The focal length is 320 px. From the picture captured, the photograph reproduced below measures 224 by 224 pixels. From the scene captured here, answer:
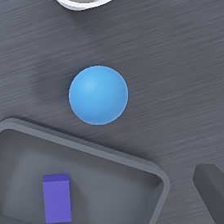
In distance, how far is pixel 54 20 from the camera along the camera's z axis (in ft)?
1.070

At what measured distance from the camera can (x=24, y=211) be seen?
34.7cm

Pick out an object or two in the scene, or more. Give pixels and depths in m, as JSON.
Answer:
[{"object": "block", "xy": [57, 198], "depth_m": 0.328}, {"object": "tray", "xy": [96, 187], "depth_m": 0.356}, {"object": "ball", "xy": [98, 95], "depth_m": 0.288}]

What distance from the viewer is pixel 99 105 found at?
28.9 centimetres

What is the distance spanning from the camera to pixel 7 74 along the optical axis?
32.6 cm

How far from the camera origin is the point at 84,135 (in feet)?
1.143

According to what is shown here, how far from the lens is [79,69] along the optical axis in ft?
1.107

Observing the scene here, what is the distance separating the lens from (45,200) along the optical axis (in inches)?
12.83
